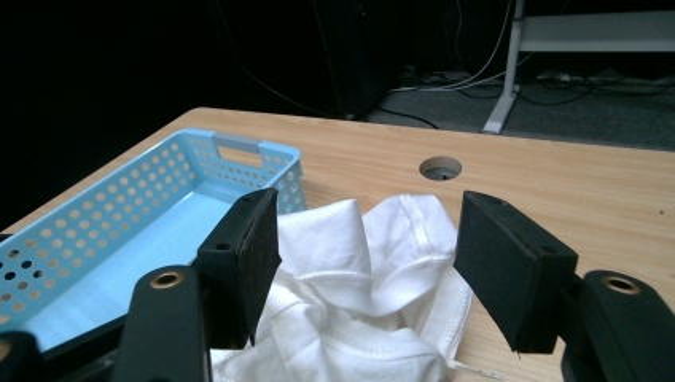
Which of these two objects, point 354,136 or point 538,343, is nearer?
point 538,343

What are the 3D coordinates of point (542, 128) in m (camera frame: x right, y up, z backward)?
(0.896, 0.274, -1.502)

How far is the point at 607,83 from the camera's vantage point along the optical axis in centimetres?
168.2

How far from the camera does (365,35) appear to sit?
1532mm

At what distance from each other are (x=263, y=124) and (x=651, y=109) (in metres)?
1.73

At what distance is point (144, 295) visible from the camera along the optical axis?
0.06 meters

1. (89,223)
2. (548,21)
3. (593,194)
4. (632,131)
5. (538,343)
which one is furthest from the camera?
(548,21)

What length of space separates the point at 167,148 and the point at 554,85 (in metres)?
1.93

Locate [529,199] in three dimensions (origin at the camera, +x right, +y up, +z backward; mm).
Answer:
(198, -9, -354)

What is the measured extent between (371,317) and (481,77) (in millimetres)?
1927

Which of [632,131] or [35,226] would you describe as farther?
[632,131]

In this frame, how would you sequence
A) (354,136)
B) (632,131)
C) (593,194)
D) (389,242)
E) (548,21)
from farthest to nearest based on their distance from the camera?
1. (548,21)
2. (632,131)
3. (354,136)
4. (593,194)
5. (389,242)

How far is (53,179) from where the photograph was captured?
1.12 m

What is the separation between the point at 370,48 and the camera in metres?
1.61

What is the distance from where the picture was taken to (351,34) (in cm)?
143.0

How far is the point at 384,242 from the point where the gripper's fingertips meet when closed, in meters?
0.15

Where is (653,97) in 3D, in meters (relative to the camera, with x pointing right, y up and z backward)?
(1.408, 0.413, -1.528)

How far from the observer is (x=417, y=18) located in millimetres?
1841

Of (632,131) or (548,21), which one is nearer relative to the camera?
(632,131)

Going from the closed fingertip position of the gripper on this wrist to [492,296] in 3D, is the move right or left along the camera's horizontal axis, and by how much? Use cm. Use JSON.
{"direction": "right", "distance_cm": 2.8}

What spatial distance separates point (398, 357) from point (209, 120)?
1.948ft

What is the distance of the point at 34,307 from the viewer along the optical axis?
1.163ft

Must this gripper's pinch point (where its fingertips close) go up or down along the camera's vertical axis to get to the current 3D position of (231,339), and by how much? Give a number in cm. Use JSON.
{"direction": "down", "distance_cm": 2.5}

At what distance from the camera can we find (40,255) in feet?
1.15

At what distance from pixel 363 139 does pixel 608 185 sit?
0.29m

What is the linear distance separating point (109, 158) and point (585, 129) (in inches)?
74.28

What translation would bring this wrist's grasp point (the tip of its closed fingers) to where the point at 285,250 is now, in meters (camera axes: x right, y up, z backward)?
(-0.039, -0.029, -0.092)
